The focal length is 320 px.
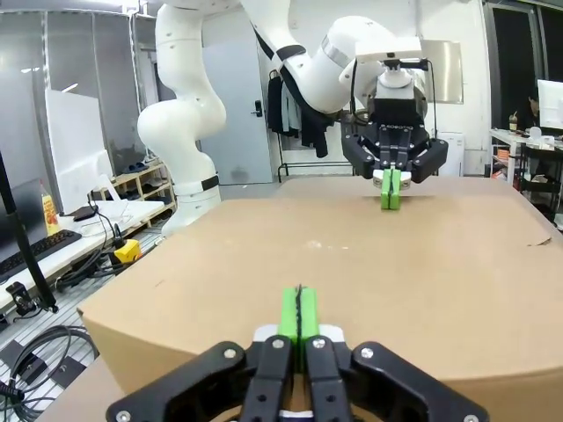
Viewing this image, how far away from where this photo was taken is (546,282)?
0.459 ft

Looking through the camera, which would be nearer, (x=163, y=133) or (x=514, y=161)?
(x=163, y=133)

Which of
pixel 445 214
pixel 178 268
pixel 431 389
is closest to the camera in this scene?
pixel 431 389

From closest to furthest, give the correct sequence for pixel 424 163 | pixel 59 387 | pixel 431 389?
pixel 431 389 < pixel 424 163 < pixel 59 387

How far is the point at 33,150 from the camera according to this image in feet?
6.90

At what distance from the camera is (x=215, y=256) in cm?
23.9

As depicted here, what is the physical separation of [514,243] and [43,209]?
3.930ft

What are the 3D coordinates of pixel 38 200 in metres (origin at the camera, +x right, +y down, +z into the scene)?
(-0.828, -0.064, 0.838)

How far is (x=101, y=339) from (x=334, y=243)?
18.1 centimetres

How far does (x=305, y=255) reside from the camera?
217 millimetres

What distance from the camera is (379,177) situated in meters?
0.31

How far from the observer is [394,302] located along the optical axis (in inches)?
6.07

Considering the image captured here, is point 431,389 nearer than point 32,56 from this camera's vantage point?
Yes

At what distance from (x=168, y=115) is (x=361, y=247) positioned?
54.5cm

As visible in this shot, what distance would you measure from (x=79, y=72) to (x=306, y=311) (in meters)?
3.26

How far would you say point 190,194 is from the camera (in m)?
0.72

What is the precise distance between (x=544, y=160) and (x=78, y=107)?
300.4 cm

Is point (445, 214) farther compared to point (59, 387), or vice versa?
point (59, 387)

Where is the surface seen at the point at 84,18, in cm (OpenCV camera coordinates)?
(-194.4, -197.4, 217.7)

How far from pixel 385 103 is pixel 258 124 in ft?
12.09

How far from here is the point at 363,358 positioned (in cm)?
9.4

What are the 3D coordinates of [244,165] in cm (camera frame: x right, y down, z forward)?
(-49.0, -70.4, 410.5)

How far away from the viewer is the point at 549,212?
207.8 cm
